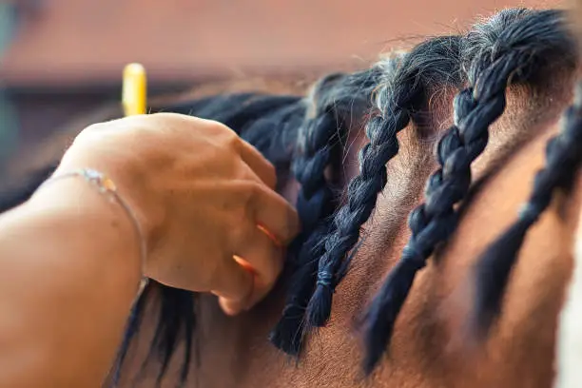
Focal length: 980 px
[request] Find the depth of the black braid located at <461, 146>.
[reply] Approximately 43.0 cm.
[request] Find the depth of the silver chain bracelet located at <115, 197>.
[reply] Approximately 45.0 cm.
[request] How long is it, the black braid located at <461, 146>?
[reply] around 17.2 cm
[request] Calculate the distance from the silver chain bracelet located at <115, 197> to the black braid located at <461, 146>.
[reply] Around 15.9 cm, point to point.
